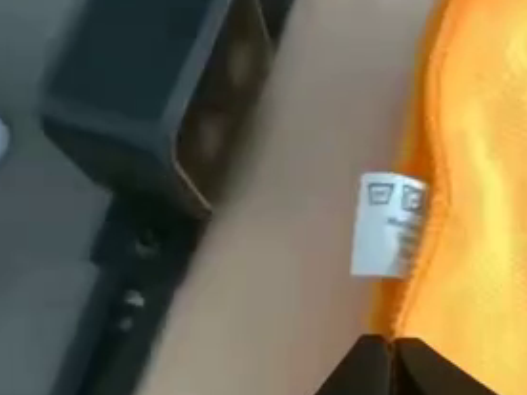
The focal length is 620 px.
Q1. From end to end, how long is the white care label? (Unit: inches)
A1. 0.8 inches

Q2. What does the white care label measure across? (Unit: inches)
A2. 0.5 inches

